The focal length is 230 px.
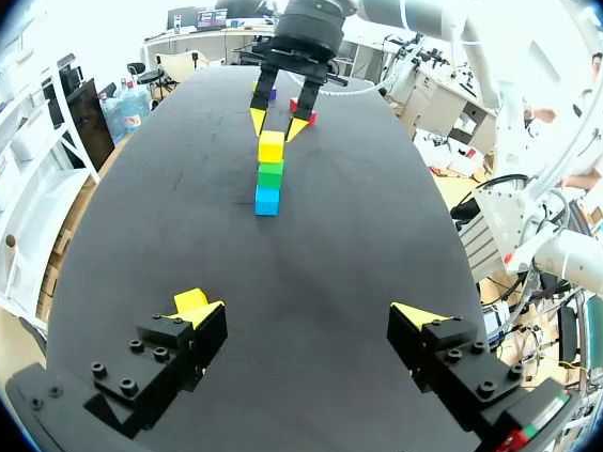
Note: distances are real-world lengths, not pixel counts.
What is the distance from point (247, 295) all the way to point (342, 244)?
0.468 ft

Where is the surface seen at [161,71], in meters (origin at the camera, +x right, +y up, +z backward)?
(-1.439, 1.577, -1.558)

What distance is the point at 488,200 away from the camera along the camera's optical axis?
19.03 inches

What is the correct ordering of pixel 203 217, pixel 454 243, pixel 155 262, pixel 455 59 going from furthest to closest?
1. pixel 455 59
2. pixel 454 243
3. pixel 203 217
4. pixel 155 262

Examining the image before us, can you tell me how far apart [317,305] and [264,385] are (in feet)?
0.36

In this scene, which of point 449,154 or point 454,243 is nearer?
point 454,243

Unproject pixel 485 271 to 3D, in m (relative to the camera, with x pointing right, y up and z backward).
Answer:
(0.578, -0.146, -0.521)

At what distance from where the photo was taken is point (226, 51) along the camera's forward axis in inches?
79.43

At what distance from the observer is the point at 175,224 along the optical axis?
0.28m

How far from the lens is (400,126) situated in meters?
0.55

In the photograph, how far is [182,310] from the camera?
194mm

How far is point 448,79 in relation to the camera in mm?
1618

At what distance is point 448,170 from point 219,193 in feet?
7.24

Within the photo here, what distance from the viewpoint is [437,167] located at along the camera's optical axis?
5.818 ft

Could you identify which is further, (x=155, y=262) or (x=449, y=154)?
(x=449, y=154)

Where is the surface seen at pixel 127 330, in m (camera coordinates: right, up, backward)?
(-0.209, -0.125, -0.188)

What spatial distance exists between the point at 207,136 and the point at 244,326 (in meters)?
0.36

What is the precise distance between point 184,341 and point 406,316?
89mm

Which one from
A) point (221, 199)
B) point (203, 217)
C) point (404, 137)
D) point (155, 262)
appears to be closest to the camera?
point (155, 262)

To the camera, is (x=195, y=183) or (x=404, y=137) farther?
(x=404, y=137)

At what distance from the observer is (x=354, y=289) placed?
0.27 meters

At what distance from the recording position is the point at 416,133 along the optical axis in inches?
66.20

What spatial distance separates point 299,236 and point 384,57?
281.6 centimetres
